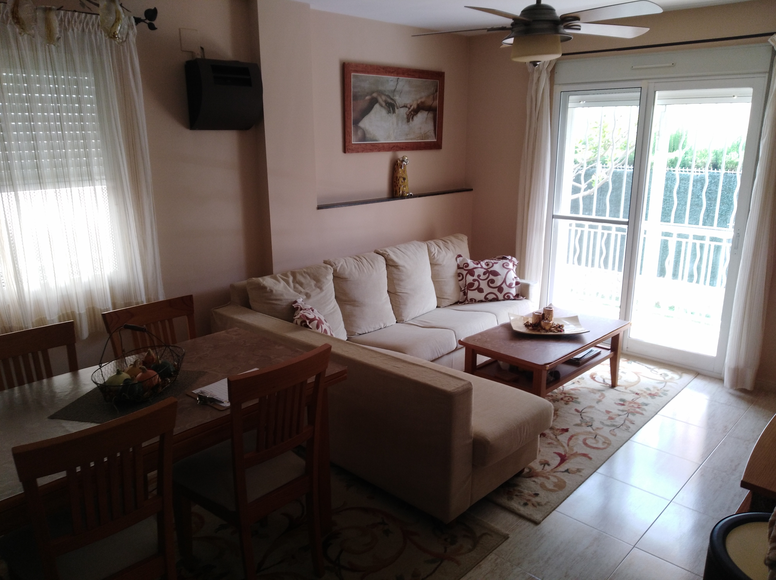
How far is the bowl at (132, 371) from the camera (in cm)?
219.5
